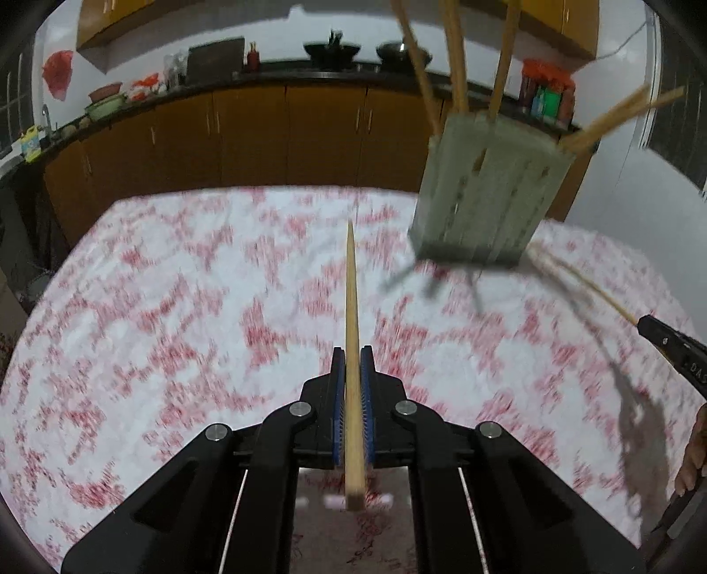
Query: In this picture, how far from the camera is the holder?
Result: about 0.208 metres
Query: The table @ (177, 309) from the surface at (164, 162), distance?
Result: about 1.551 metres
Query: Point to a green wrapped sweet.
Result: not in the image
